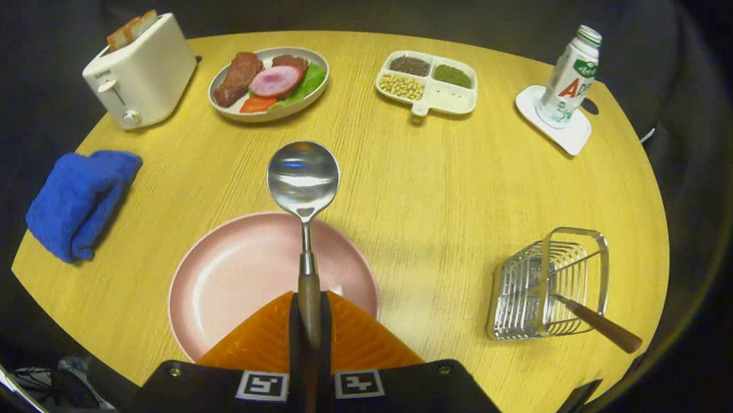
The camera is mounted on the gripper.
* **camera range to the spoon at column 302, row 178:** 6.2 inches
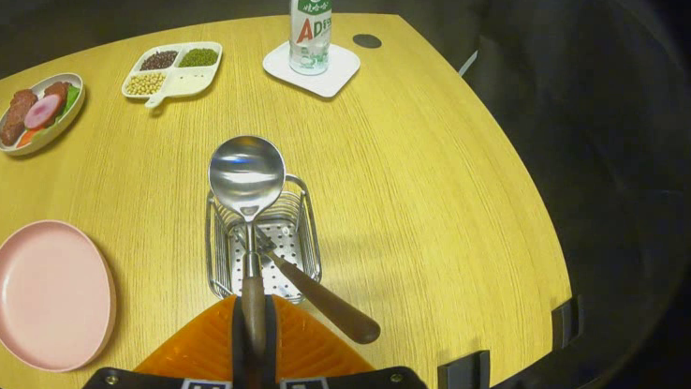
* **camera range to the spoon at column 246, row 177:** 6.0 inches
